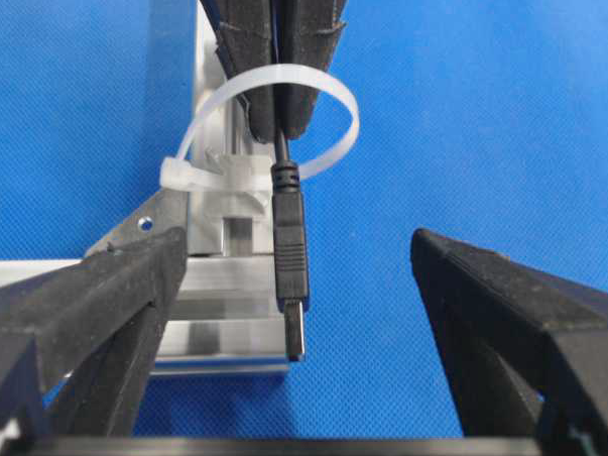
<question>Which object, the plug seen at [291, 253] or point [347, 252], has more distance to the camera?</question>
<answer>Point [347, 252] is further.</answer>
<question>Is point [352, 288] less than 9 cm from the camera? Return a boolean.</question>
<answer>false</answer>
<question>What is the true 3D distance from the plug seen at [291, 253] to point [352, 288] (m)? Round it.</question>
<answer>Approximately 0.07 m.</answer>
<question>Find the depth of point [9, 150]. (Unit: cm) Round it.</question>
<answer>Roughly 22 cm.</answer>
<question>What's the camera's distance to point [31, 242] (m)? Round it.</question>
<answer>Estimated at 0.21 m.</answer>
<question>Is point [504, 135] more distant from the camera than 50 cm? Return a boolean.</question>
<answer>false</answer>
